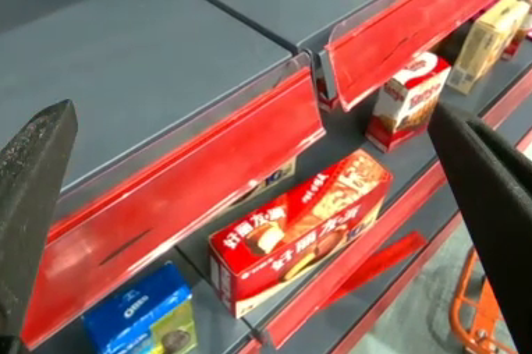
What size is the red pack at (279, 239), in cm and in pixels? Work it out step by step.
Actual size ≈ 24.4 cm
Opposite edges: (215, 283), (383, 169)
Size in the image = √((383 − 215)² + (283 − 169)²) = 203 px
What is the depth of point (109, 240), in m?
0.182
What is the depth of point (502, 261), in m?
0.097
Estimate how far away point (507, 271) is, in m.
0.095
